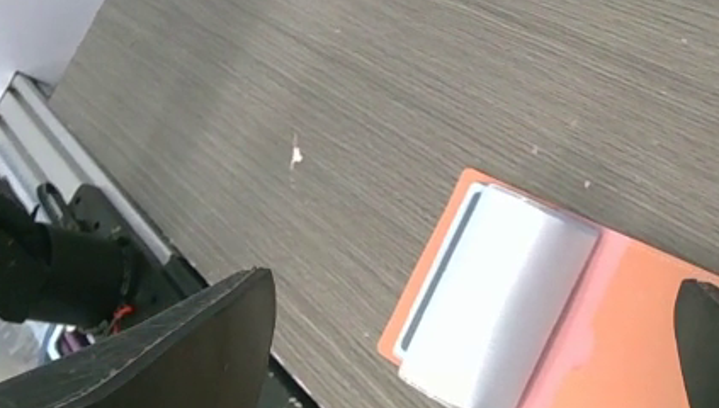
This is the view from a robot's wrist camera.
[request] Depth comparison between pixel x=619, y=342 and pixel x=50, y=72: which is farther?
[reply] Of the two, pixel x=619, y=342 and pixel x=50, y=72, the farther is pixel x=50, y=72.
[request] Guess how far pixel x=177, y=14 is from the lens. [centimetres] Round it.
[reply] From where the picture was taken, pixel x=177, y=14 is about 60 cm away.
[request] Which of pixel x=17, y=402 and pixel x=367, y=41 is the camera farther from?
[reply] Of the two, pixel x=17, y=402 and pixel x=367, y=41, the farther is pixel x=367, y=41.
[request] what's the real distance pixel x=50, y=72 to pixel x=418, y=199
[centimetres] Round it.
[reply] In the real scene, pixel x=50, y=72 and pixel x=418, y=199 are separated by 52 cm, point to point.
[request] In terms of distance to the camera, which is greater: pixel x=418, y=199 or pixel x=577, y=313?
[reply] Of pixel x=418, y=199 and pixel x=577, y=313, the camera is farther from pixel x=418, y=199.
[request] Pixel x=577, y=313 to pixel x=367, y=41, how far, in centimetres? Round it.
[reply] Going straight from pixel x=577, y=313 to pixel x=367, y=41 covers 22 cm.
